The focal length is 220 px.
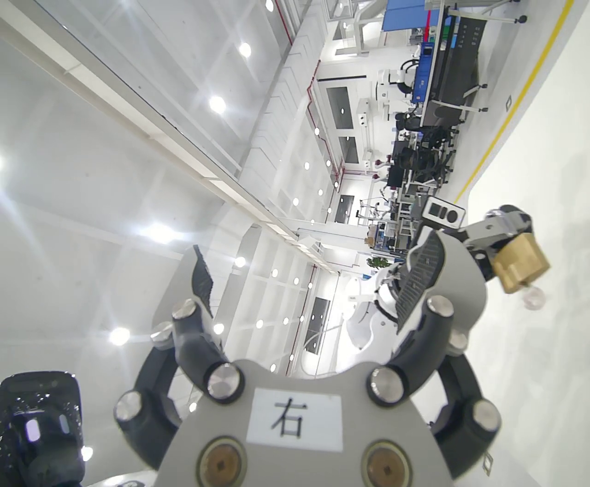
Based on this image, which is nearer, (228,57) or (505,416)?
(505,416)

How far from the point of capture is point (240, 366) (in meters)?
0.069

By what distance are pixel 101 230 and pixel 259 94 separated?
4163 millimetres

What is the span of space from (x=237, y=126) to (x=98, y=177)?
2767mm

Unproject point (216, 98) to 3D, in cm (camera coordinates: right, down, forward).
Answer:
(-156.6, -248.7, 406.4)

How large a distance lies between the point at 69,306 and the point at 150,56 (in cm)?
358.0

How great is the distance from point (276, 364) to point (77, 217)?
6.290 metres

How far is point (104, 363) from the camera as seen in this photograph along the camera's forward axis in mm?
3046

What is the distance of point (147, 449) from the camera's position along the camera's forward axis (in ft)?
0.197

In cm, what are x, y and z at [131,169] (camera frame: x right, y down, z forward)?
(-248.6, -89.8, 311.7)

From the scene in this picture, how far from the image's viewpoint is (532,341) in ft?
0.949

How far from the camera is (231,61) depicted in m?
4.177

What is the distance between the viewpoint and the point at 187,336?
8.0 centimetres

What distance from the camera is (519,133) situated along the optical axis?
419 millimetres

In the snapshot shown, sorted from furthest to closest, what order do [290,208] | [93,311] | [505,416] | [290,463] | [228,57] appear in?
[290,208]
[228,57]
[93,311]
[505,416]
[290,463]

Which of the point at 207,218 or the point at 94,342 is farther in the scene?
the point at 207,218

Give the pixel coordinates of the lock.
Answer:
(520, 264)

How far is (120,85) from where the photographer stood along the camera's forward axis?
194.8 centimetres
